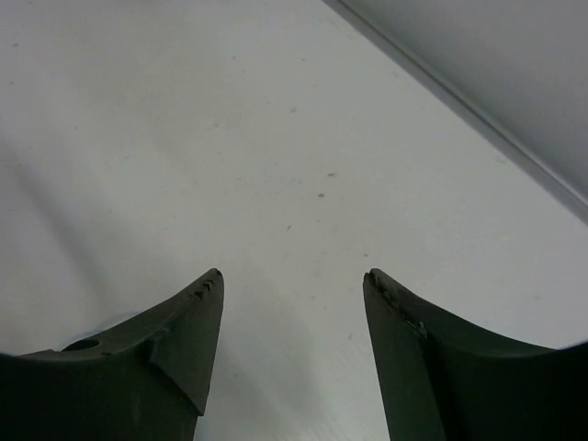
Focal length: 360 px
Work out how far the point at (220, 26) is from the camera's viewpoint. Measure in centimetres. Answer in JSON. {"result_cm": 43.0}
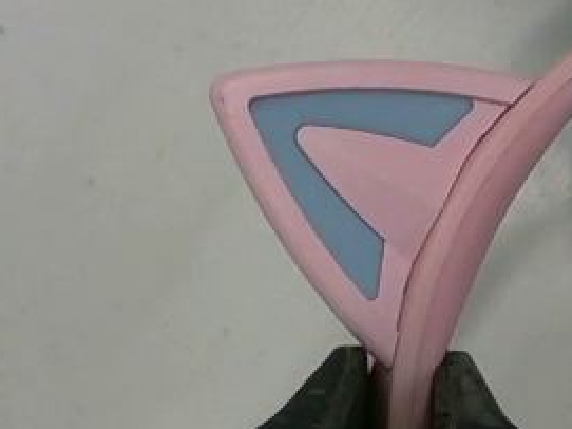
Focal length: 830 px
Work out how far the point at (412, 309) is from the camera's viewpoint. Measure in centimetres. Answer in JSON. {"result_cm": 13.2}
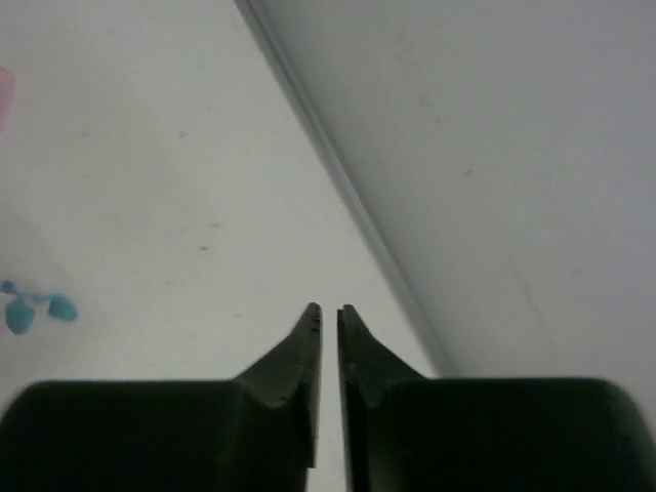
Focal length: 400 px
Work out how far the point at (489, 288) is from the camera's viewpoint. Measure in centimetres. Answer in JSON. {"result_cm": 55.3}
